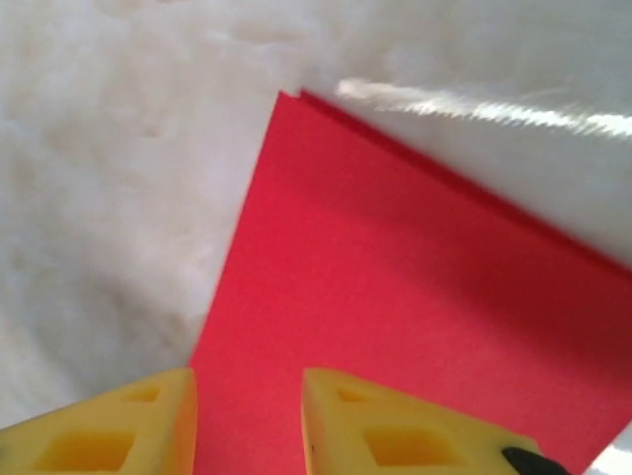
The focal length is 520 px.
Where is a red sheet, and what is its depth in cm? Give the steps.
Position in the image: (374, 266)
Edge pixels: (217, 292), (623, 426)
Size in the image = √((623 − 217)² + (426 − 292)²) = 428 px
Actual size ≈ 10.7 cm
Depth = focal length × actual size ÷ size in the image = 520 × 10.7 ÷ 428 = 13.0 cm
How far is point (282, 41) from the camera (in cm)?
13.4
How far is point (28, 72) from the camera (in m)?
0.229
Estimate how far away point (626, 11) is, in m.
0.086
